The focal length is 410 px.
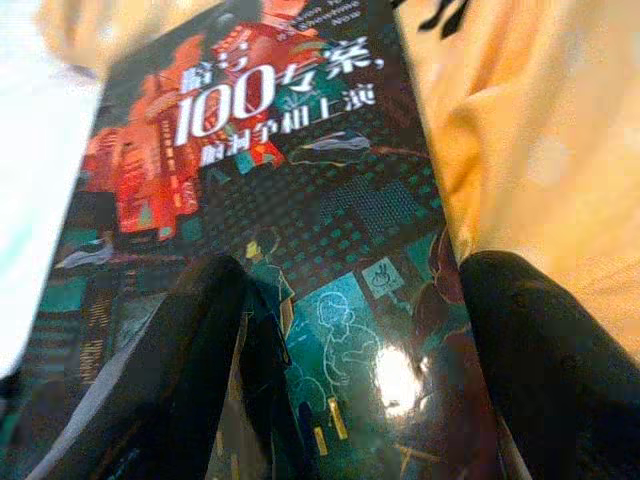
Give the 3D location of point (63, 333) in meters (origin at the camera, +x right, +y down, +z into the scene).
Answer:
(-0.077, 0.029, 0.120)

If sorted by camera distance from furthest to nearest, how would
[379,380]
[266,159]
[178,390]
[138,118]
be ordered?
[138,118], [266,159], [379,380], [178,390]

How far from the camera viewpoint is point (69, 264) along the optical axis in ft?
0.44

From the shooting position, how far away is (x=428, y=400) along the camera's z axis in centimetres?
8.4

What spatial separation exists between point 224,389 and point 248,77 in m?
0.10

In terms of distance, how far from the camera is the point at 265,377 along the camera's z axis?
9.8cm

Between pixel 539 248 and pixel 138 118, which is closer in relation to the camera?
pixel 539 248

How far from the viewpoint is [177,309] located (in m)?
0.07

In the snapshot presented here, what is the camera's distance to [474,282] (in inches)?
3.65

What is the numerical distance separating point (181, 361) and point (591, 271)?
8.8 cm

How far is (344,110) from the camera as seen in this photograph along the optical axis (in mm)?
119

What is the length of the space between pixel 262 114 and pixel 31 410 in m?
0.11

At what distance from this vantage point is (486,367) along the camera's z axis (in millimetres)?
89

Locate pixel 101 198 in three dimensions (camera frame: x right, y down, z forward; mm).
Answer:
(-78, -13, 143)

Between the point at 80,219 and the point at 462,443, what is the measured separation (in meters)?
0.14

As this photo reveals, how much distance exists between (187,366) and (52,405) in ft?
0.23

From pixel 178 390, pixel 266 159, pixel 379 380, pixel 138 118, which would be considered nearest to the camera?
pixel 178 390

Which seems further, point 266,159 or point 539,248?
point 266,159

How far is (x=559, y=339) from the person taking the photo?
65 millimetres

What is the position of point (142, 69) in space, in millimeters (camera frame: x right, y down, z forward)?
(-76, -71, 171)

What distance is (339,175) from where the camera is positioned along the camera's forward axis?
110 millimetres

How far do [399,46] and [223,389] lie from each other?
0.11 meters

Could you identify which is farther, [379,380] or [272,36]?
[272,36]
